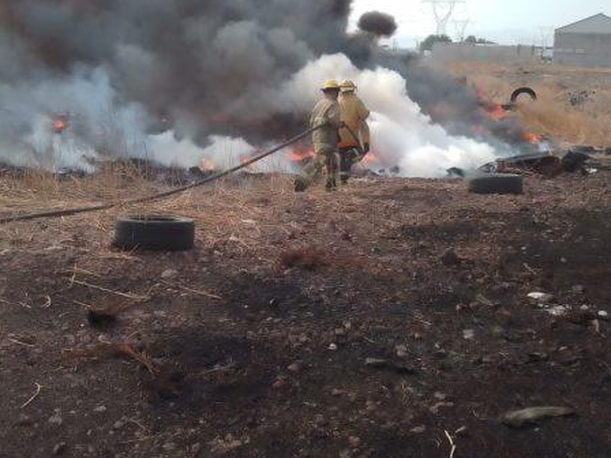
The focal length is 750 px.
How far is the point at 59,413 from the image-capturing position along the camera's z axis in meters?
3.01

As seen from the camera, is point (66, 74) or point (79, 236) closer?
point (79, 236)

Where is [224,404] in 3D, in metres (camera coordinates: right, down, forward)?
(-0.33, 0.71, 3.11)

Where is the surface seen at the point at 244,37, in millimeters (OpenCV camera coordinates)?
(-1243, -3935, 15150)

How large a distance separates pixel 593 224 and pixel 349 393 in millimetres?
3545

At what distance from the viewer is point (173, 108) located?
14.9 m

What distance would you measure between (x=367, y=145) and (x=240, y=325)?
555 cm

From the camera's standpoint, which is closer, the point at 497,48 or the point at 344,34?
the point at 344,34

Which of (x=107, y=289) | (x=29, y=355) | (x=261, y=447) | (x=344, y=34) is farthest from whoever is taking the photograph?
(x=344, y=34)

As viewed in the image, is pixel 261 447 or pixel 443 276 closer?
pixel 261 447

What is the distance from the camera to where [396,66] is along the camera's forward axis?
18.4 m

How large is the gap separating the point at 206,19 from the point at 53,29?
3291 millimetres

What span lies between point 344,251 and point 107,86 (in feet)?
33.5

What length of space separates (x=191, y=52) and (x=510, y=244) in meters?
11.6

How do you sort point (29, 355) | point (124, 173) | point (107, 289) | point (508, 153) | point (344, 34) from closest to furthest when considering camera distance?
1. point (29, 355)
2. point (107, 289)
3. point (124, 173)
4. point (508, 153)
5. point (344, 34)

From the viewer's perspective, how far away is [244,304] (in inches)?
164

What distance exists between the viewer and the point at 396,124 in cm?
1402

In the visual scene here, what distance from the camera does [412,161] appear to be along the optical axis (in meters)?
13.1

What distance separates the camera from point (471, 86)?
1876 cm

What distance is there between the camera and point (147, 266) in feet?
15.3

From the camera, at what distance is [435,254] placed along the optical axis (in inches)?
208

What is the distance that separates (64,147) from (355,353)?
8458 mm

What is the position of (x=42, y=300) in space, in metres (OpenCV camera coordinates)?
(-1.44, 0.39, 4.07)
